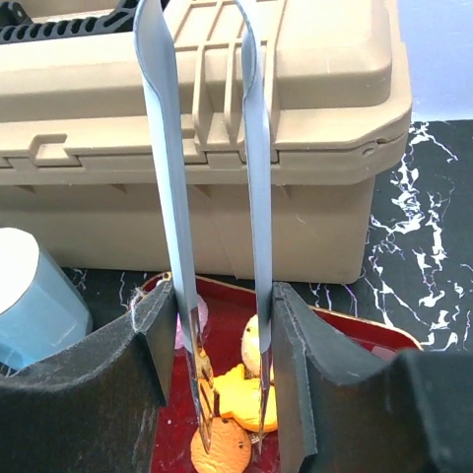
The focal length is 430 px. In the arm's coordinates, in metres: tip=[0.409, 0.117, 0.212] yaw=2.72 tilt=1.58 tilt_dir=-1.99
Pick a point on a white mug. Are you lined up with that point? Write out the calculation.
White mug: at (3, 298)
Where the gripper would land if it went straight down: (286, 444)
Gap right in the picture ≈ -0.168 m
Gap up in the picture ≈ 0.069 m
Picture right, in the arm's axes = (cos(yaw), sin(yaw)) = (cos(2.72), sin(2.72)) = (-0.912, 0.409)
Picture up, in the arm's axes = (-sin(yaw), cos(yaw)) = (-0.409, -0.912)
Move = gap right × picture right + gap up × picture up = -0.168 × (-0.912, 0.409) + 0.069 × (-0.409, -0.912) = (0.125, -0.132) m
Target = tip + move = (0.409, 0.117) + (0.125, -0.132) = (0.534, -0.015) m
Distance to move = √(0.125² + (-0.132)²) = 0.182 m
Lined up (within 0.02 m)? 0.182 ≥ 0.02, so no
